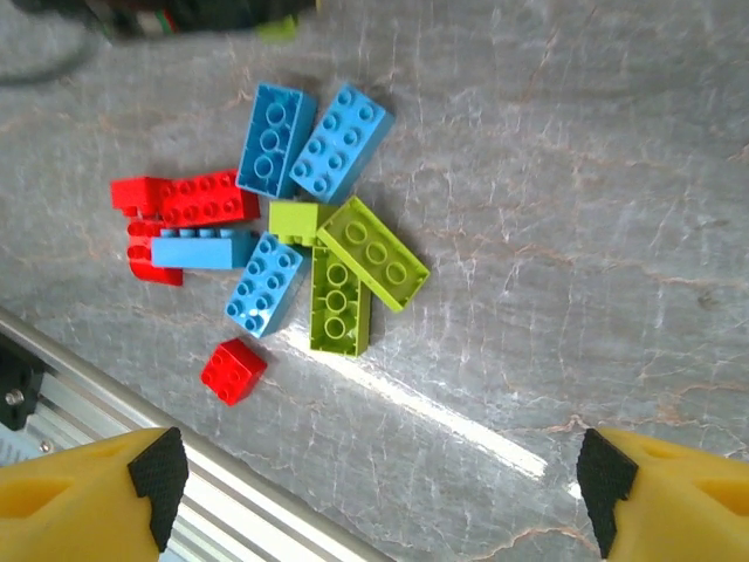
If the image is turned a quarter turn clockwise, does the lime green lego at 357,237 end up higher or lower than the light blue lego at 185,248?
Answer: lower
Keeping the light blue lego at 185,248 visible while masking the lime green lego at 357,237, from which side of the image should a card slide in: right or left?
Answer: right
